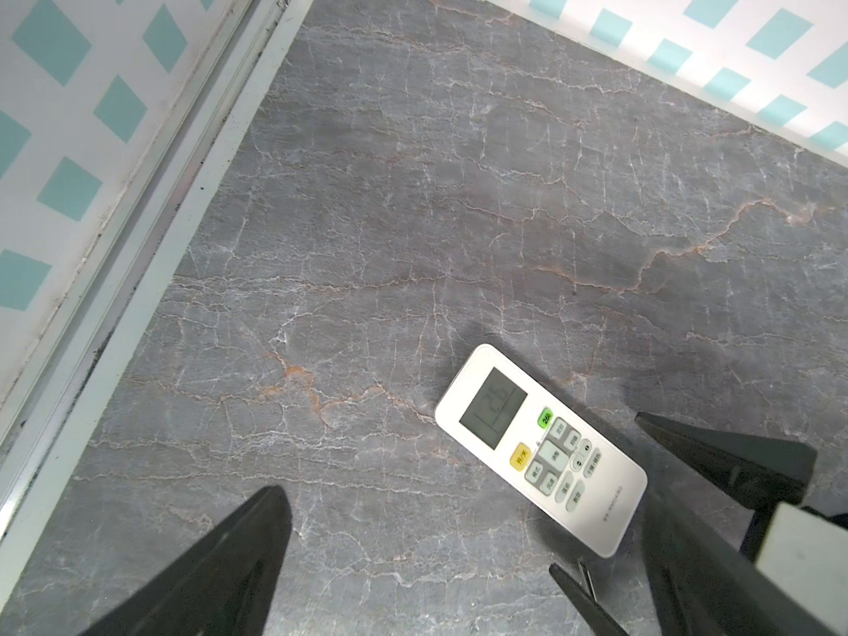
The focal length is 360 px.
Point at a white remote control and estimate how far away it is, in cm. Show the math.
Position in the image: (544, 449)
Edge pixels: (455, 377), (630, 519)
Size in the image = sqrt((630 - 455)^2 + (519 - 377)^2) = 225 px
Actual size ≈ 13.2 cm
Distance from the camera = focal length * actual size / size in the image = 360 * 13.2 / 225 = 21.1 cm
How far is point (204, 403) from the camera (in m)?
0.202
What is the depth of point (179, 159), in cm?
24.5
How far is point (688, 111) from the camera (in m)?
0.301
